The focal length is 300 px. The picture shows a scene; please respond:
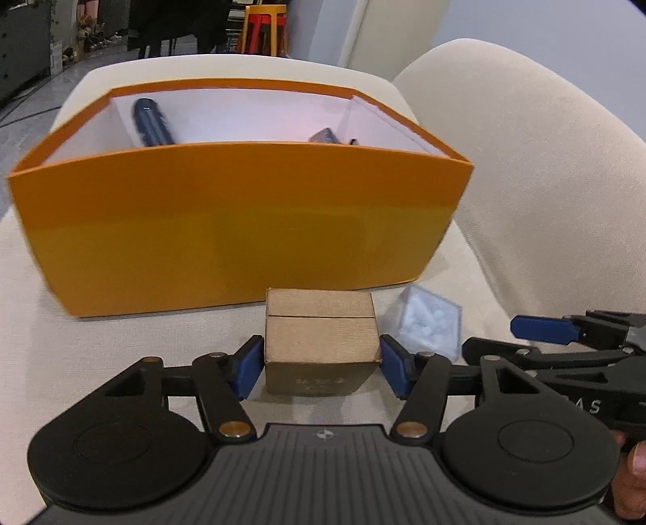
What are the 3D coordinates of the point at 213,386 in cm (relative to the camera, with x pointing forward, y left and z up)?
(7.9, 3.3, -3.3)

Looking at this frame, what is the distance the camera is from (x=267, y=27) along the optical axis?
1516 mm

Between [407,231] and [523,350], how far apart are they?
118 millimetres

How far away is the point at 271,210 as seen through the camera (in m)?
0.163

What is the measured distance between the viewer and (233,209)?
15.4 cm

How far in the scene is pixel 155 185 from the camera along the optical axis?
0.415 feet

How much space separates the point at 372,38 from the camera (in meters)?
1.410

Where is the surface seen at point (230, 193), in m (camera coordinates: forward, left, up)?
(0.146, 0.049, 0.040)

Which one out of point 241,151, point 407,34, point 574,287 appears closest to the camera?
point 241,151

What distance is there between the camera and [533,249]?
1.009 ft

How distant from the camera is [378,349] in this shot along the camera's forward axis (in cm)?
13.0

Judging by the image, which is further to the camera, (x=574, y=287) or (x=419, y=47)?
(x=419, y=47)

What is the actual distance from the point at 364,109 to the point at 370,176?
218 mm

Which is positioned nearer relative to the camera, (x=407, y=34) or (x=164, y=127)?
(x=164, y=127)

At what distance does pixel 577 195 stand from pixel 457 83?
29.4cm

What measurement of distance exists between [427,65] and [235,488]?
0.657 metres

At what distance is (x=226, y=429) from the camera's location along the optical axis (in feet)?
0.198

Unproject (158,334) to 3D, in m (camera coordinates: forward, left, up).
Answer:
(0.176, 0.111, -0.042)

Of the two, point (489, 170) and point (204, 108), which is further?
point (489, 170)

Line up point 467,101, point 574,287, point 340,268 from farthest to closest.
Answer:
1. point 467,101
2. point 574,287
3. point 340,268

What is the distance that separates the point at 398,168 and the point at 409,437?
0.497ft

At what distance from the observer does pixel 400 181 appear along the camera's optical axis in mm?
178

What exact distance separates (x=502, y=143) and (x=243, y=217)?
0.380 m
